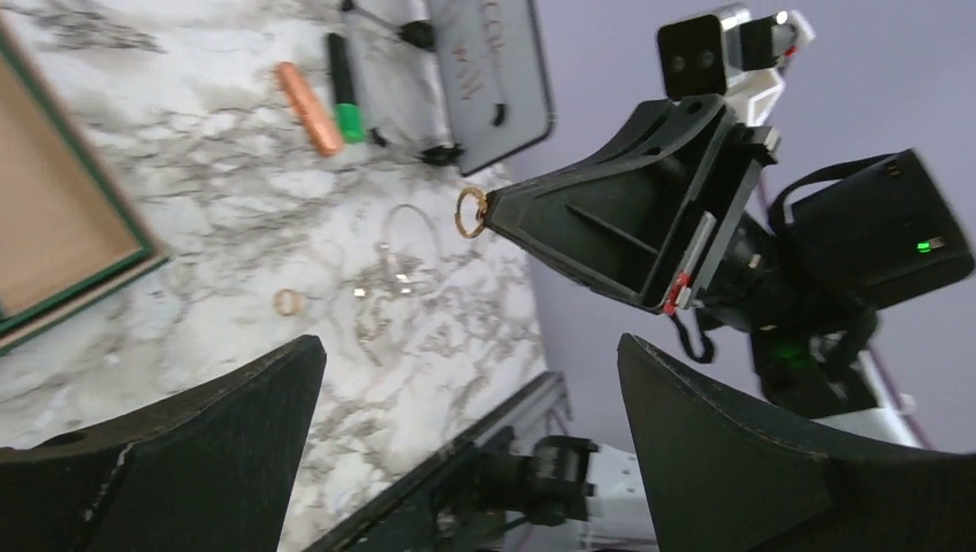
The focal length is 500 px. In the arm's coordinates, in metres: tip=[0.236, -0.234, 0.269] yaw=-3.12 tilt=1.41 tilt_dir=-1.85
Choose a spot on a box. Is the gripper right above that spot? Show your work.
Box: pixel (79, 246)
Going straight down, the gripper lands at: (59, 400)
Offset right in the picture ≈ -0.026 m, ignoring height (the point only appears right of the landing spot because of the viewpoint)
Offset up in the picture ≈ 0.071 m
Picture right, in the arm's axes = (cos(yaw), sin(yaw)) = (cos(-3.12), sin(-3.12)) = (-1.000, -0.022)
Picture up, in the arm's axes = (-sin(yaw), cos(yaw)) = (0.022, -1.000)
Move = offset right × picture right + offset up × picture up = -0.026 × (-1.000, -0.022) + 0.071 × (0.022, -1.000) = (0.028, -0.070) m
Target = tip + move = (0.236, -0.234) + (0.028, -0.070) = (0.264, -0.304) m
Distance to move = √(0.028² + (-0.070)²) = 0.075 m
Lined up (within 0.02 m)? 0.075 ≥ 0.02, so no
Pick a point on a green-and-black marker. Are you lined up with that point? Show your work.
Green-and-black marker: pixel (343, 91)
Going straight down, the gripper lands at: (59, 400)
Offset right in the picture ≈ 0.143 m
Offset up in the picture ≈ 0.309 m
Picture right, in the arm's axes = (cos(yaw), sin(yaw)) = (cos(-3.12), sin(-3.12)) = (-1.000, -0.022)
Picture up, in the arm's axes = (-sin(yaw), cos(yaw)) = (0.022, -1.000)
Move = offset right × picture right + offset up × picture up = 0.143 × (-1.000, -0.022) + 0.309 × (0.022, -1.000) = (-0.136, -0.312) m
Target = tip + move = (0.236, -0.234) + (-0.136, -0.312) = (0.100, -0.546) m
Distance to move = √((-0.136)² + (-0.312)²) = 0.340 m
Lined up (within 0.02 m)? 0.340 ≥ 0.02, so no
